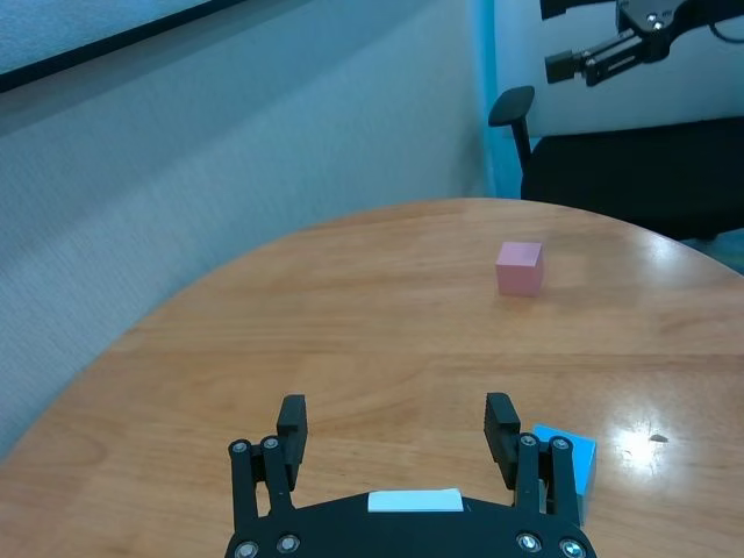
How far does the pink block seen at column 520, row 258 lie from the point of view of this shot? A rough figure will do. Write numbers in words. three hundred forty-eight millimetres
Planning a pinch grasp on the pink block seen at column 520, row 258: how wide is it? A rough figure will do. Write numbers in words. thirty-five millimetres
